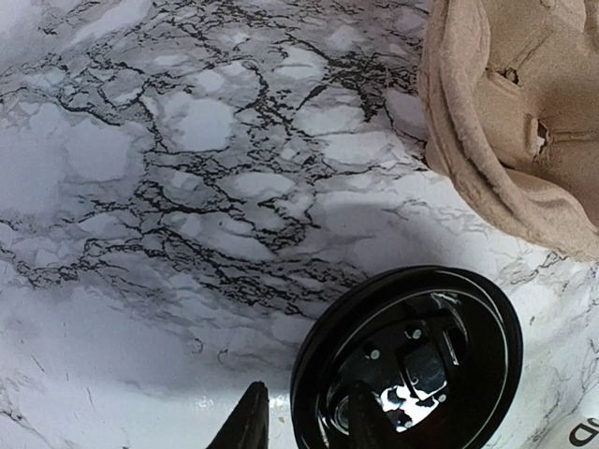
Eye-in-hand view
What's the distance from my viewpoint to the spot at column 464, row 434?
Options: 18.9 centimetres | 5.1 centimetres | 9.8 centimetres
9.8 centimetres
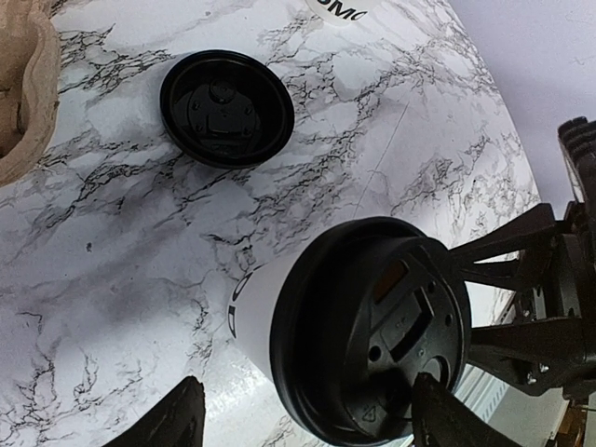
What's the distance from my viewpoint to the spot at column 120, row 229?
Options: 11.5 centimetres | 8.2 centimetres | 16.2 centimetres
16.2 centimetres
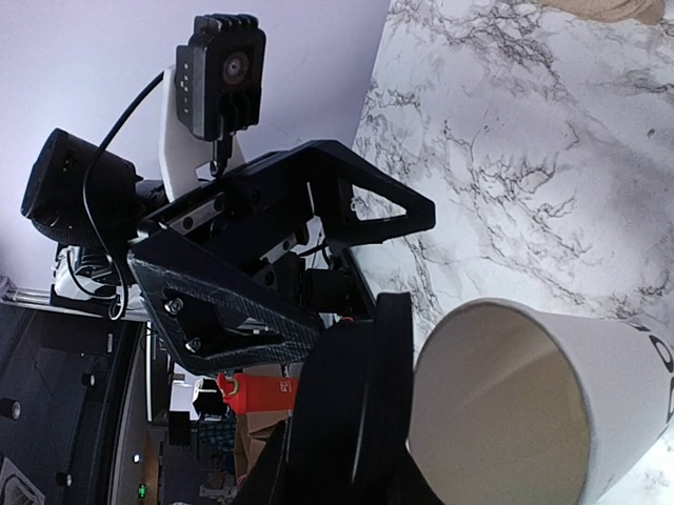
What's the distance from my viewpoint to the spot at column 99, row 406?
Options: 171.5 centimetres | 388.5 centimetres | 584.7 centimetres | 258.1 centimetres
388.5 centimetres
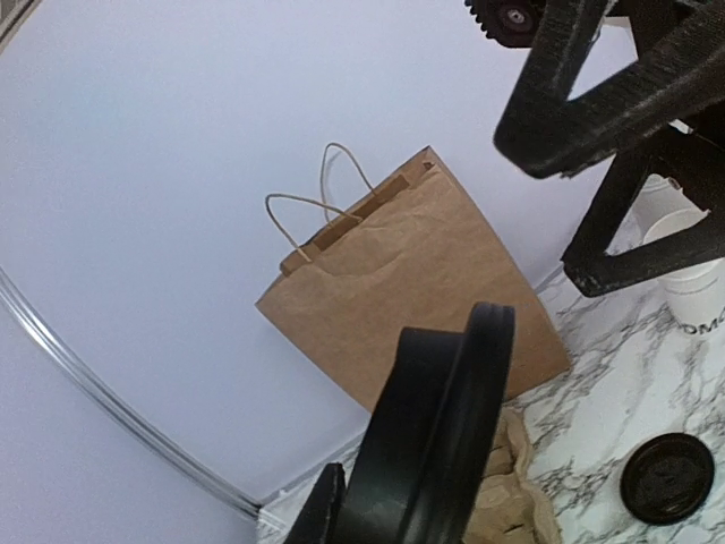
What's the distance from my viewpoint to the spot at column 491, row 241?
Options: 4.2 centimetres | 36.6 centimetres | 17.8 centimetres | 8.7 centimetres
36.6 centimetres
